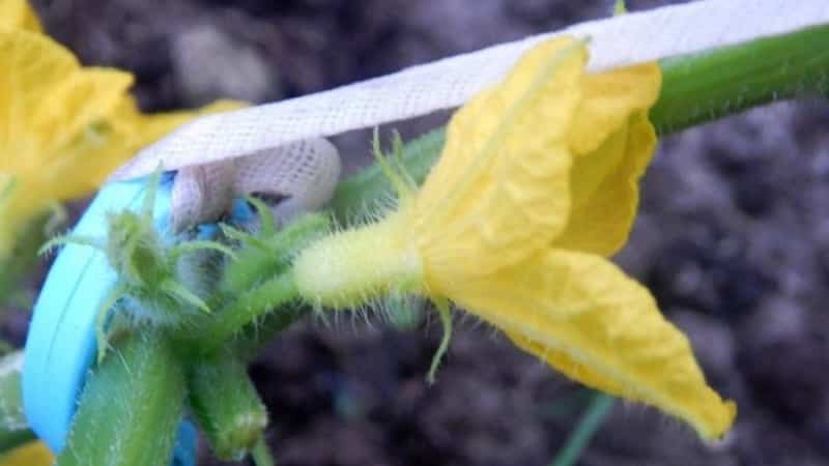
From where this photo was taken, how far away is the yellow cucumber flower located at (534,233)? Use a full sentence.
The camera depth at the yellow cucumber flower located at (534,233) is 7.2 inches.
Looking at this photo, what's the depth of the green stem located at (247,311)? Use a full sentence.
The z-distance from the camera to the green stem located at (247,311) is 8.1 inches.
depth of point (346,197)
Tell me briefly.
The distance between the lens and point (346,197) is 9.3 inches.
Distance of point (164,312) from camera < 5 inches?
No
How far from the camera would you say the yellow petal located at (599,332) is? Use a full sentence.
The yellow petal located at (599,332) has a depth from the camera of 7.2 inches.
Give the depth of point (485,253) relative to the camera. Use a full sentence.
Seen from the camera, point (485,253) lies at a depth of 7.4 inches.
